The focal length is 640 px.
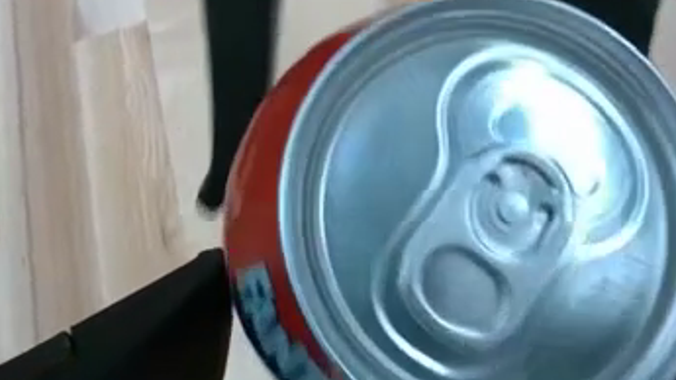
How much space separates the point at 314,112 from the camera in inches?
3.11

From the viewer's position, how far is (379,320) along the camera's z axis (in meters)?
0.076

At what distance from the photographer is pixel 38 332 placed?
303 mm

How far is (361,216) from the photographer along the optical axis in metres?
0.077

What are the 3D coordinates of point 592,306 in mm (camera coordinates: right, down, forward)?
(32, 15, 78)

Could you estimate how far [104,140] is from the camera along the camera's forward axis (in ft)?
1.126

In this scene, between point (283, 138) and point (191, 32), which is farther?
point (191, 32)

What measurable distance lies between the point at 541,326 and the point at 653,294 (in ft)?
0.051

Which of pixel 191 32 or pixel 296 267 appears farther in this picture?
pixel 191 32

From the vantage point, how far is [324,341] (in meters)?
0.076

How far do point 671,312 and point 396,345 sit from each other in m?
0.036

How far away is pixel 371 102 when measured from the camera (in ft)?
0.258

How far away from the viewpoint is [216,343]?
9.8 centimetres

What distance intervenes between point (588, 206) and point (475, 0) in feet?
0.099

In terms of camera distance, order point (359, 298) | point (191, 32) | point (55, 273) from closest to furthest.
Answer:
point (359, 298)
point (55, 273)
point (191, 32)

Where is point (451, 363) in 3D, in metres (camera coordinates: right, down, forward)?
(0.014, 0.021, 0.077)

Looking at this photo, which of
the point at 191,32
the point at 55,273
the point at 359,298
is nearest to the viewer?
the point at 359,298

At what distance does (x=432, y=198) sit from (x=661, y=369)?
0.037 meters

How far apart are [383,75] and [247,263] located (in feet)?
0.098

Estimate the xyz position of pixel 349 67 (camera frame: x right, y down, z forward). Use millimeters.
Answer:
(2, -15, 79)

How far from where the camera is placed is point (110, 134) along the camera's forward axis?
345 mm

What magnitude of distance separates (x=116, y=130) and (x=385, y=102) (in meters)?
0.295
